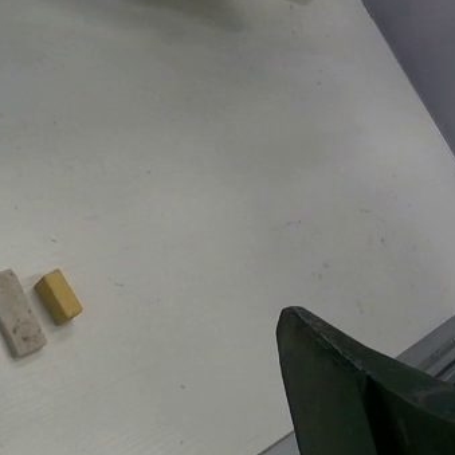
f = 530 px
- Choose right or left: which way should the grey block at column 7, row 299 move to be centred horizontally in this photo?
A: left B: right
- B
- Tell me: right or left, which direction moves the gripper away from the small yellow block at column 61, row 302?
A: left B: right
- B
